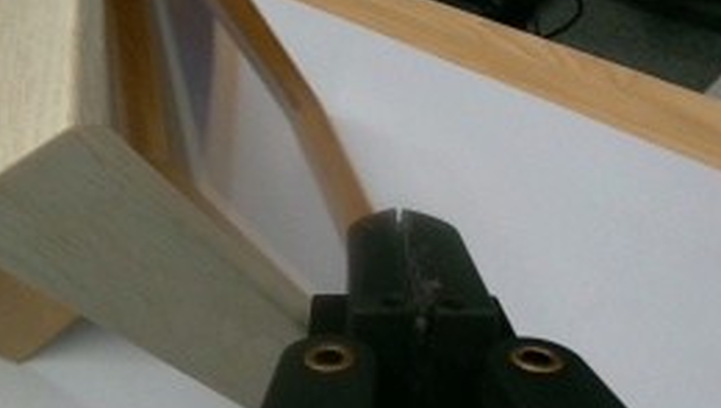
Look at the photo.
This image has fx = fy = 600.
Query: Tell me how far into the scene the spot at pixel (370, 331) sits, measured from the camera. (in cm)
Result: 7.9
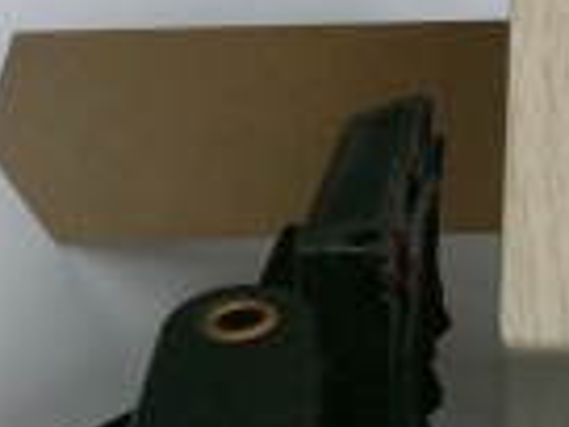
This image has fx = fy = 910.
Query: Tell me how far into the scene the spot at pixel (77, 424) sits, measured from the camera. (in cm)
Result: 25.2
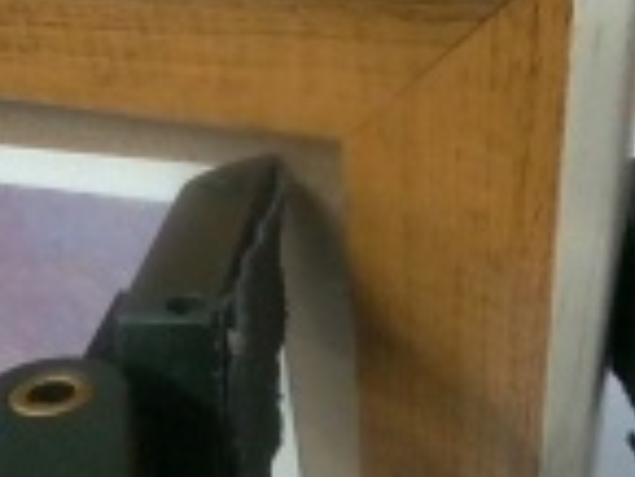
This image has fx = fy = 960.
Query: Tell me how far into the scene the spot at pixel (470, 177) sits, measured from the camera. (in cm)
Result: 8.6
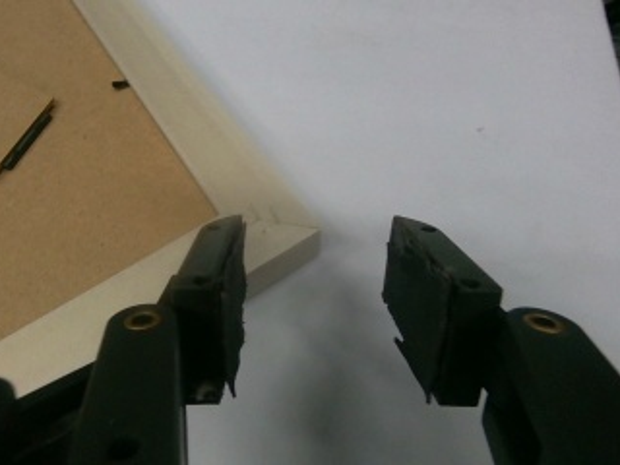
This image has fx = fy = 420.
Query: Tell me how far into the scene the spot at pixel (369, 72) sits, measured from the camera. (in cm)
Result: 19.0
